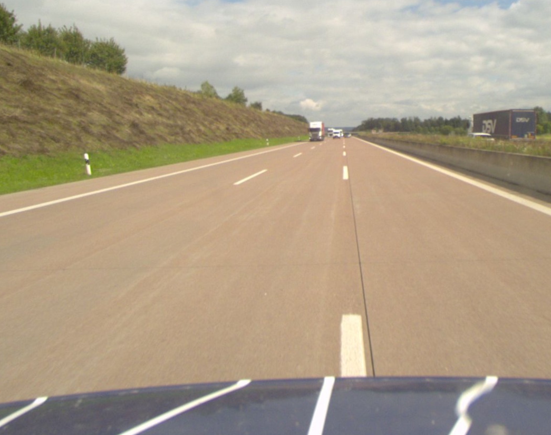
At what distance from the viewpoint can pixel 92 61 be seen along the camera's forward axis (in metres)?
63.8

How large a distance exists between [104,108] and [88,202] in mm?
29847

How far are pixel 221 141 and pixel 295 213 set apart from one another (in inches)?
1960

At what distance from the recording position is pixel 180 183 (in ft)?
58.2

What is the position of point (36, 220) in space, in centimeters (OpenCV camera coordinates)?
(-497, -2, 1106)

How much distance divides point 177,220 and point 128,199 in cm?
449

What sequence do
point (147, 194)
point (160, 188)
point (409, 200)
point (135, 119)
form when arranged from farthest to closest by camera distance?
point (135, 119), point (160, 188), point (147, 194), point (409, 200)

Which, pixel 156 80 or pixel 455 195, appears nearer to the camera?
pixel 455 195

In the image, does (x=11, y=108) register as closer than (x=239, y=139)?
Yes

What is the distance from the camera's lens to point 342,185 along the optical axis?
49.1ft

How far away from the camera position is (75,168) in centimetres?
2617

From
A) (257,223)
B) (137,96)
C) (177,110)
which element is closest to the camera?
(257,223)

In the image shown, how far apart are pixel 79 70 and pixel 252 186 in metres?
40.1

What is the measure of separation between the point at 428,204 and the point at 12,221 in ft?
29.4

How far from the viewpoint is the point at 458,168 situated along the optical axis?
1863 centimetres

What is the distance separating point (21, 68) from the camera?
122 ft

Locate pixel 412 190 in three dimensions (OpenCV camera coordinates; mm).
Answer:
(3849, -760, 12926)

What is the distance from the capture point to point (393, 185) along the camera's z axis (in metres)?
14.2

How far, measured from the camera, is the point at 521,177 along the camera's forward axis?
1226 centimetres

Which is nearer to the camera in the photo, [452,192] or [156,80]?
[452,192]

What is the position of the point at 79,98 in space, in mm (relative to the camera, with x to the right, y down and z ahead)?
(-15155, -9537, 38962)

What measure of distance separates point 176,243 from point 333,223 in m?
2.77

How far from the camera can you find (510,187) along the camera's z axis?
1248cm
